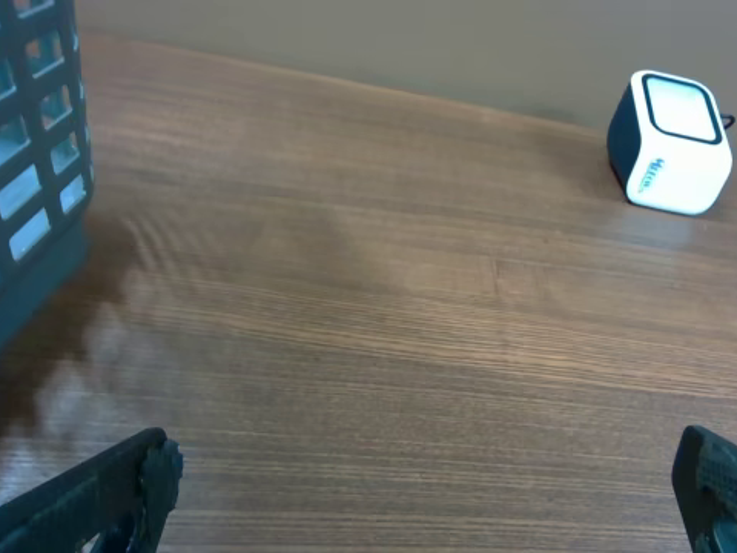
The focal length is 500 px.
my fingertips and the basket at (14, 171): how far apart?
About 0.21 metres.
